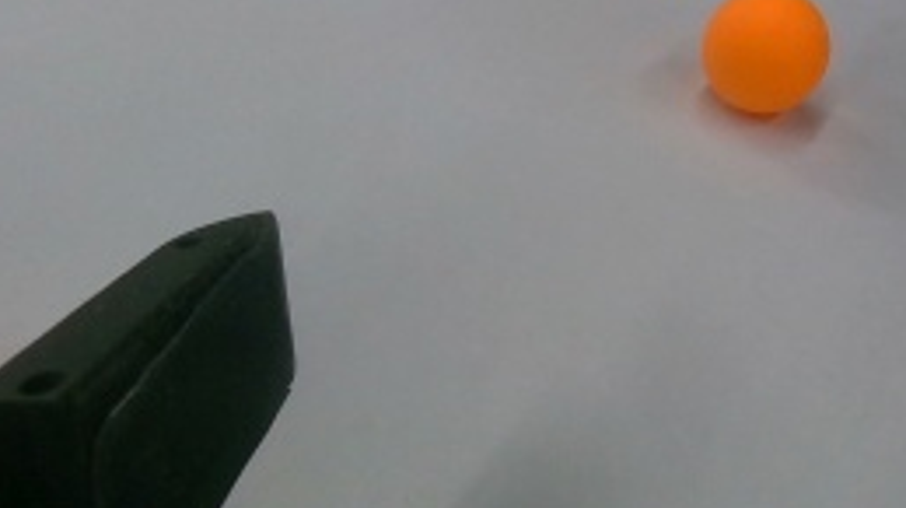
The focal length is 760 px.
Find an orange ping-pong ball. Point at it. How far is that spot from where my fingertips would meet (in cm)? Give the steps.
Where the fingertips would meet: at (628, 243), depth: about 11.4 cm
Orange ping-pong ball: at (767, 40), depth: about 22.7 cm
Ahead = object depth - fingertip depth = 22.7 - 11.4 = 11.3 cm
Right of the fingertips: about 5.2 cm
Down from the fingertips: about -5.3 cm
Total distance = sqrt(ahead^2 + right^2 + down^2) = sqrt(11.3^2 + 5.2^2 + (-5.3)^2) = 13.5 cm
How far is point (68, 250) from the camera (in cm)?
17.9
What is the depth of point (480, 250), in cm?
19.3
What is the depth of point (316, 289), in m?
0.179
